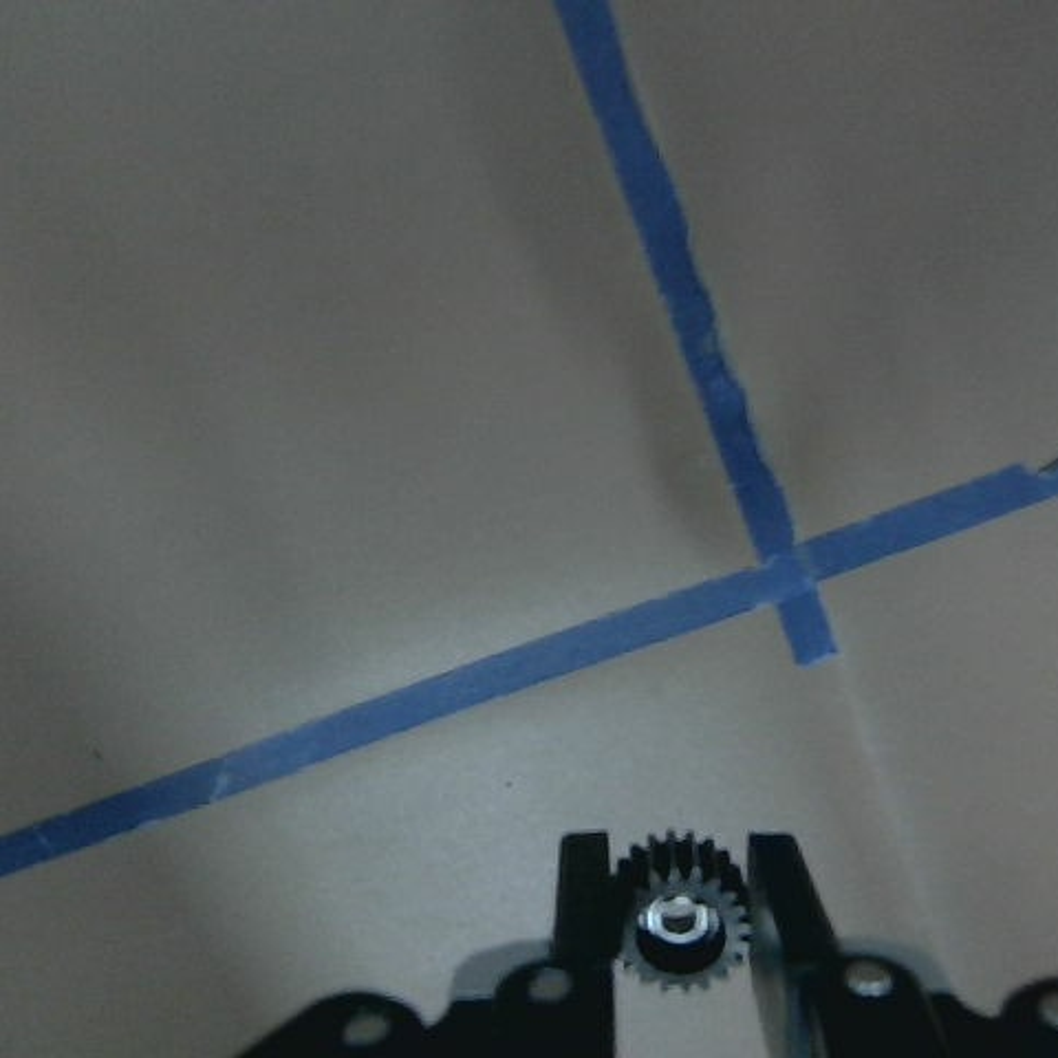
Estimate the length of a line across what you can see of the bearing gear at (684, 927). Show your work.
Real size ≈ 2.2 cm
Opposite edges: (680, 838), (687, 987)
Size in pixels = √((687 − 680)² + (987 − 838)²) = 149 px
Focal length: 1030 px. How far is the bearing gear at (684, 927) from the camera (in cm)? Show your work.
Distance from the camera = focal length × real size ÷ size in pixels = 1030 × 2.2 ÷ 149 = 15.2 cm
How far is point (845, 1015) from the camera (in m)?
0.107
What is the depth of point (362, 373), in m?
0.216
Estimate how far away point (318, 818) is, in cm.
24.2
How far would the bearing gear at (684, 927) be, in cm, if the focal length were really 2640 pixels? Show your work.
Distance from the camera = focal length × real size ÷ size in pixels = 2640 × 2.2 ÷ 149 = 39.0 cm
